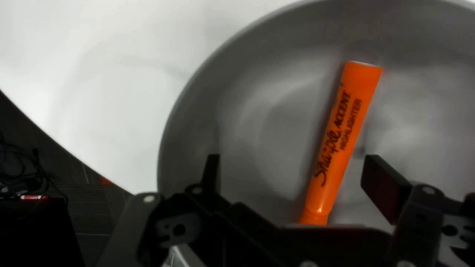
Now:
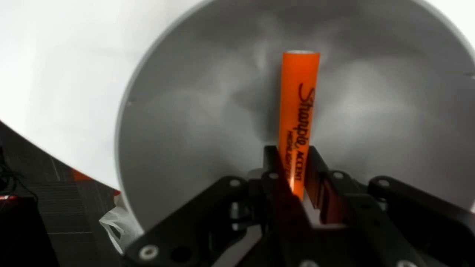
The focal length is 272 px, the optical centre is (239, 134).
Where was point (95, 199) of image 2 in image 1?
[121, 202]
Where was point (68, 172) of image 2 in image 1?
[96, 175]
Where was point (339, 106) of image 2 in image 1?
[389, 126]
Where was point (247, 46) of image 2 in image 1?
[293, 62]
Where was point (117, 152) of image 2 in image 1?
[161, 174]
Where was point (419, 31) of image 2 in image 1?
out of view
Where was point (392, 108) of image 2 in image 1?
[452, 130]
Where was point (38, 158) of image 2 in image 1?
[70, 161]
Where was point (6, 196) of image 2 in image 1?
[39, 196]
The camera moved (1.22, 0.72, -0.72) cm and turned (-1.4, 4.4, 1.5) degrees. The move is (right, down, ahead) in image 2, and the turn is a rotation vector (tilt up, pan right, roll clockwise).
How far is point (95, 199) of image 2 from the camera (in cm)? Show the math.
Same point in image 1: (121, 202)
Lens distortion: small
With the camera's turn undone = (121, 202) rotated by (1.4, -4.4, -1.5) degrees = (98, 201)
Shift in x = 98 − 95 = 3 px, too small to triangulate
Depth by eye ≈ 114.4 cm
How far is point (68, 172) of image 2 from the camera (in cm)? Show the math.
Same point in image 1: (96, 175)
Lens distortion: small
With the camera's turn undone = (96, 175) rotated by (1.4, -4.4, -1.5) degrees = (70, 174)
Shift in x = 70 − 68 = 2 px, too small to triangulate
Depth by eye ≈ 109.2 cm
